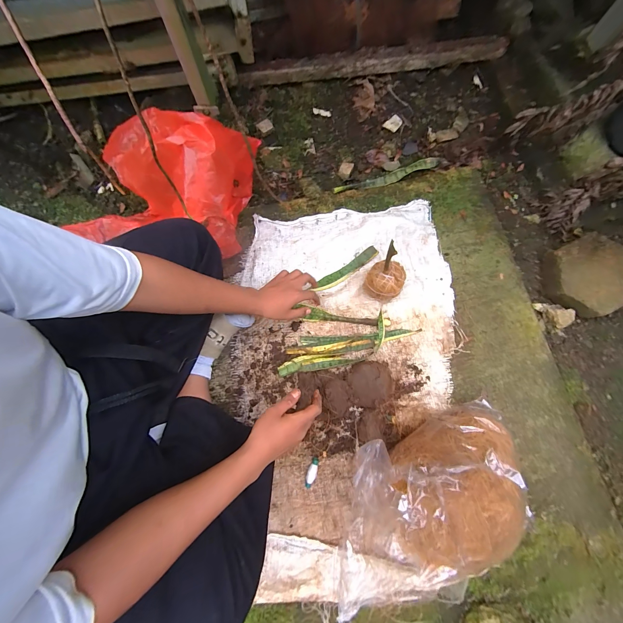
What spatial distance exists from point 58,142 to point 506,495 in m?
1.349

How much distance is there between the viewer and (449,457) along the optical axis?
501 millimetres

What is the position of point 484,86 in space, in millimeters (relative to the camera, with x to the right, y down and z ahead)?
(556, -724, 894)

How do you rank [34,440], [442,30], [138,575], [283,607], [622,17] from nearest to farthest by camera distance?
[34,440] → [138,575] → [283,607] → [622,17] → [442,30]

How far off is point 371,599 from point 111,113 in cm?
132.3

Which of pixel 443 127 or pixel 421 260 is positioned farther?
pixel 443 127

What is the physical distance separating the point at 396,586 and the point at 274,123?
110.8 cm

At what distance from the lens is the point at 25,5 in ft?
1.880

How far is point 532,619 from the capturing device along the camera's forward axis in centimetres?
55.0

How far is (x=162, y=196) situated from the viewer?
657 millimetres

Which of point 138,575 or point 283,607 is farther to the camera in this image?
point 283,607

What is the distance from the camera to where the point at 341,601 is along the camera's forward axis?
0.461 meters

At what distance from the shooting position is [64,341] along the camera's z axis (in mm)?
401

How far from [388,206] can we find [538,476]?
2.387 feet

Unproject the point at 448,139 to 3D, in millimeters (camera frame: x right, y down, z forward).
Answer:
(414, -518, 837)

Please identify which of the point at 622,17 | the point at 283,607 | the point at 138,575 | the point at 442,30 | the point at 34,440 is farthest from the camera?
the point at 442,30

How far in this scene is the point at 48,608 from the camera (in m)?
0.253

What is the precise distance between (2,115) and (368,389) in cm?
119.4

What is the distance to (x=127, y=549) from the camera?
0.318m

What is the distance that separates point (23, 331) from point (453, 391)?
2.407 ft

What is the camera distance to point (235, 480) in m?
0.396

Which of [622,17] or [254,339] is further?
[622,17]

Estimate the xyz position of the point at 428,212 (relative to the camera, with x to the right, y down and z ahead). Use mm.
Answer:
(310, -261, 734)
